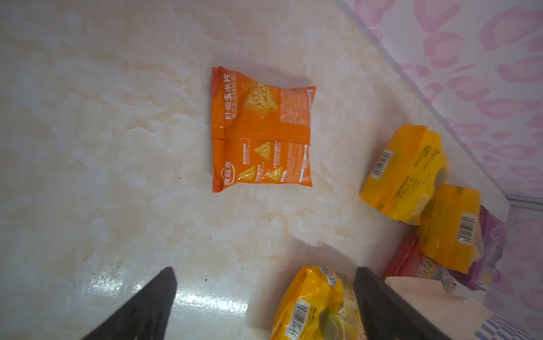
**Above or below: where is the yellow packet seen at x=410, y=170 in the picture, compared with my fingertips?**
above

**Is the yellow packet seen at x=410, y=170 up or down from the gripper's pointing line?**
down

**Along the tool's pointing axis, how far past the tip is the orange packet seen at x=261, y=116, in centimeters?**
16.0 centimeters

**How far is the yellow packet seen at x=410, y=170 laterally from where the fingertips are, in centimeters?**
right by 21.6 centimeters

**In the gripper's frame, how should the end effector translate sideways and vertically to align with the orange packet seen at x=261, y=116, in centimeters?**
left by 0.1 centimeters, then up by 4.1 centimeters

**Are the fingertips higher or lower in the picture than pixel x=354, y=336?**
higher

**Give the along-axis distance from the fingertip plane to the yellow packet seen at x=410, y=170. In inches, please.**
7.2 inches

